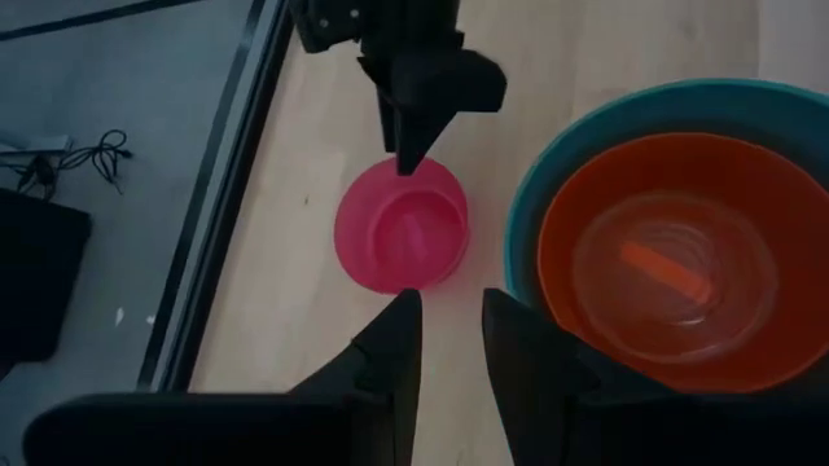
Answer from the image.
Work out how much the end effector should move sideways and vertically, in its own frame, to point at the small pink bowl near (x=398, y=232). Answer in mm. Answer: left 29 mm, then down 73 mm
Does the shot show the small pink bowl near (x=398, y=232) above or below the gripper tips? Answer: above
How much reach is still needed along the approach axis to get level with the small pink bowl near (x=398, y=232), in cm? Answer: 27.0 cm
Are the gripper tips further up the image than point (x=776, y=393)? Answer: yes
